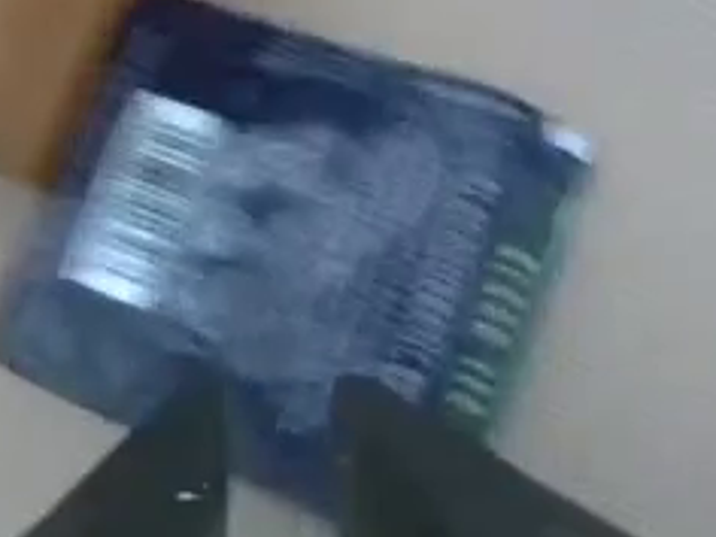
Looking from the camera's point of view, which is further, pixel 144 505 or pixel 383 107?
pixel 383 107

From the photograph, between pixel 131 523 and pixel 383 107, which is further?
pixel 383 107

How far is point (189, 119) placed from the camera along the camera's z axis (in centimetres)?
12.2

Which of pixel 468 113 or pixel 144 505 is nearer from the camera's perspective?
pixel 144 505

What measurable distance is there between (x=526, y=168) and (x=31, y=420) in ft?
0.27

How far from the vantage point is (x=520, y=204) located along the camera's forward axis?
0.403ft

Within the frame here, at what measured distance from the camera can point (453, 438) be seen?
0.09m

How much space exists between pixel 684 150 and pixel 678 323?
2.5 cm

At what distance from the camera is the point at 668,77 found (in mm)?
150

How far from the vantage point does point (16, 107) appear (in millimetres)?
110

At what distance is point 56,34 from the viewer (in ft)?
0.37

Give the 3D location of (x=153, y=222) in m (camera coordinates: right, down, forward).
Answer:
(-0.026, -0.006, 0.120)

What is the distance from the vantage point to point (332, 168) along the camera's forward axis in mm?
122

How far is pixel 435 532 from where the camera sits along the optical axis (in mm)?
79

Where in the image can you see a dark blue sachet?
(292, 274)

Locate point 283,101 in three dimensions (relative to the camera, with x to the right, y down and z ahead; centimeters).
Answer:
(-1.0, -2.1, 12.3)

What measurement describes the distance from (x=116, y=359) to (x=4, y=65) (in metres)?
0.04

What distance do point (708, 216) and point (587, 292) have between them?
2.0cm
